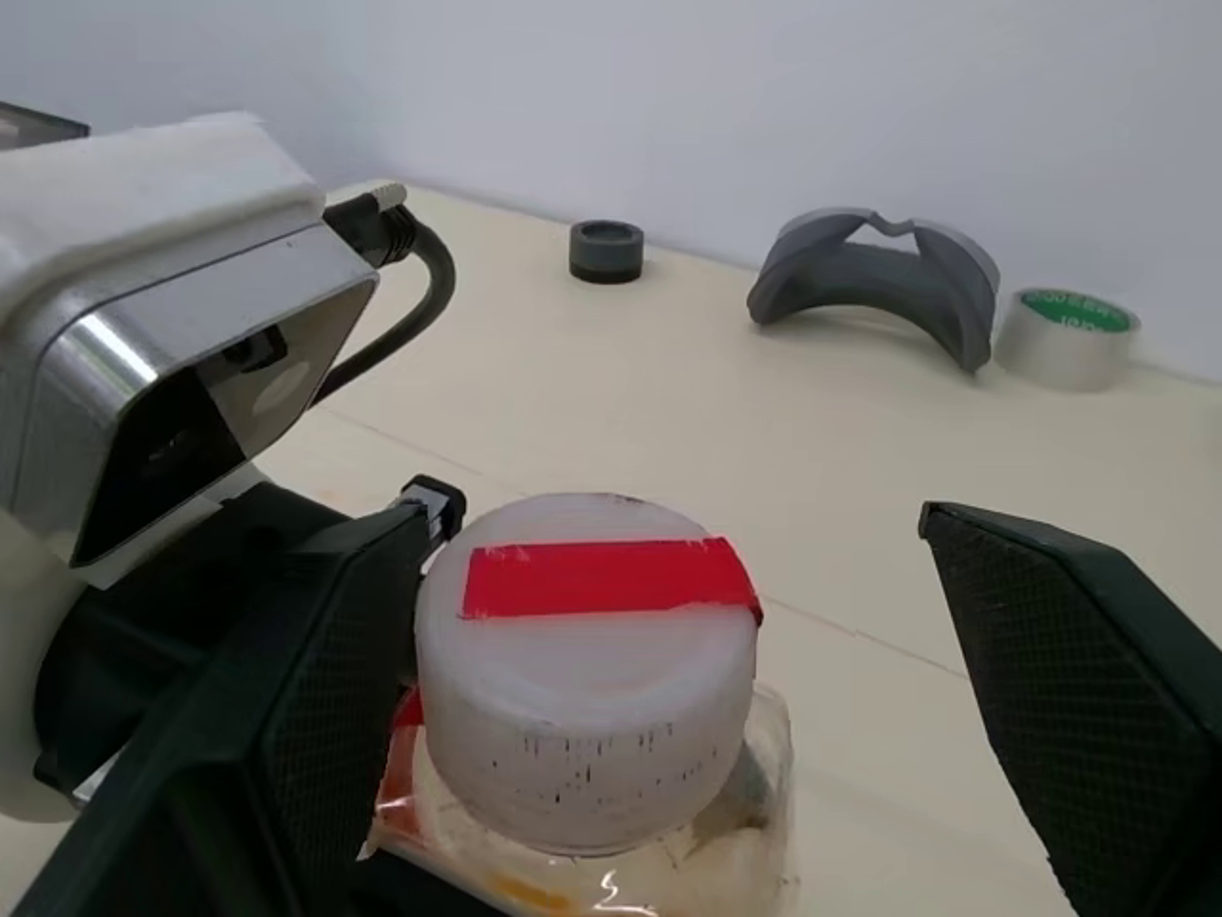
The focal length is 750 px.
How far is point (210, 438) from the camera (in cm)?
9.8
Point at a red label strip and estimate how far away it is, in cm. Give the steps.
Location: (592, 577)
Edges: (469, 577), (749, 580)
Span in the image = √((749 − 469)² + (580 − 577)²) = 280 px
Real span ≈ 3.5 cm
Distance = focal length × real span ÷ span in the image = 750 × 3.5 ÷ 280 = 9.4 cm
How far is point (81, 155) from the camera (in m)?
0.080
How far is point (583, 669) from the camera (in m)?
0.083
